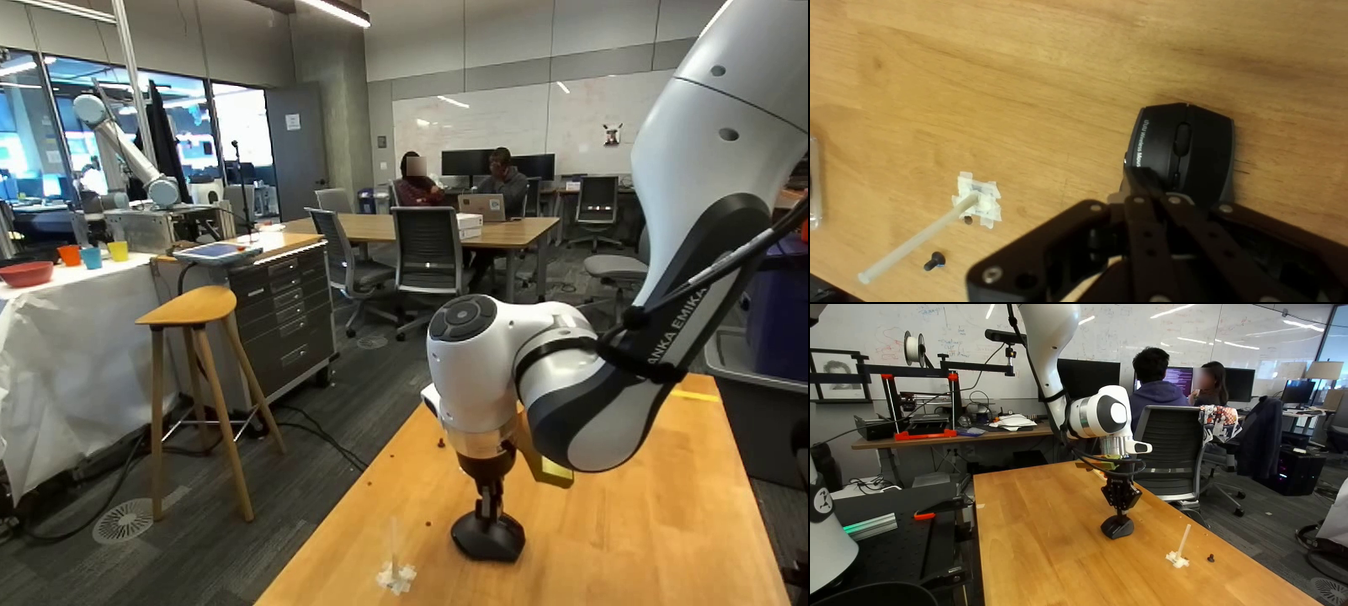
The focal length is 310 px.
**Question:** Distance of the mouse near (1203, 147) from the lens?
**Answer:** Approximately 174 millimeters.

**Question:** Distance of the pale thin rod near (919, 239) from the lens?
**Answer:** Approximately 210 millimeters.

**Question:** Distance of the surface at (898, 150) from the lens?
**Answer:** Approximately 282 millimeters.

**Question:** Distance of the dark screw near (935, 261) from the lens?
**Answer:** Approximately 291 millimeters.

**Question:** Distance of the surface at (1024, 100) from the lens?
**Answer:** Approximately 229 millimeters.

**Question:** Distance of the surface at (1222, 247) from the lens?
**Answer:** Approximately 91 millimeters.

**Question:** What's the camera depth reading for the surface at (1270, 201)?
**Answer:** Close to 190 millimeters.

**Question:** From this vantage point, how far off is the surface at (1072, 75)?
**Answer:** 213 millimeters.

